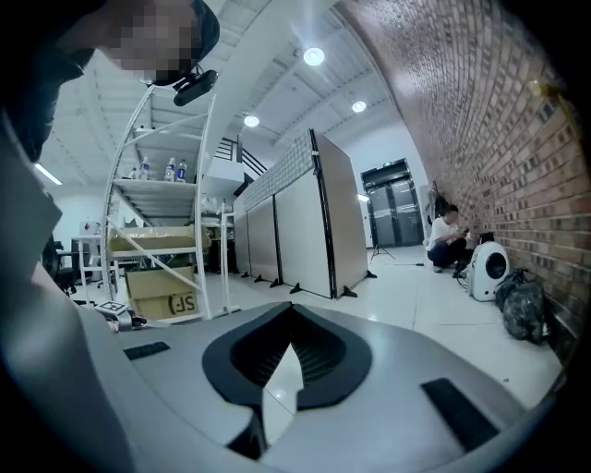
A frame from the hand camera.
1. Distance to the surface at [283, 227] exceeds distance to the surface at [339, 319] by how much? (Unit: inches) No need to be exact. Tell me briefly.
Approximately 67 inches.
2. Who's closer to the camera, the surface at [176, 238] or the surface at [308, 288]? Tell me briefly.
Closer: the surface at [176, 238]
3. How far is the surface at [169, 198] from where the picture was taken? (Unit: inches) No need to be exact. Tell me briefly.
Its depth is about 32 inches.
